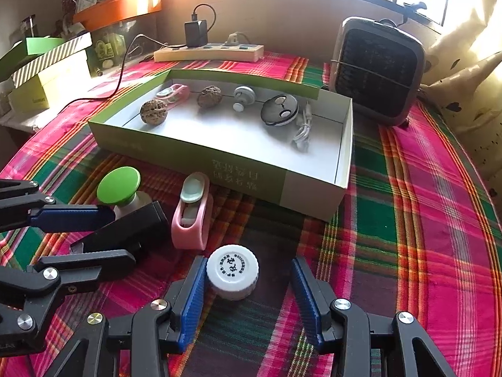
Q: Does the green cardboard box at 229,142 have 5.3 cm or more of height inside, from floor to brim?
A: No
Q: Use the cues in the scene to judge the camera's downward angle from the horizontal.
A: 48 deg
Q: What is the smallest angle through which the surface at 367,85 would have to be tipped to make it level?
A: 84 deg
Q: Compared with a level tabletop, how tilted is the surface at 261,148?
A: 2 deg
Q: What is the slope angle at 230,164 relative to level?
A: 89 deg
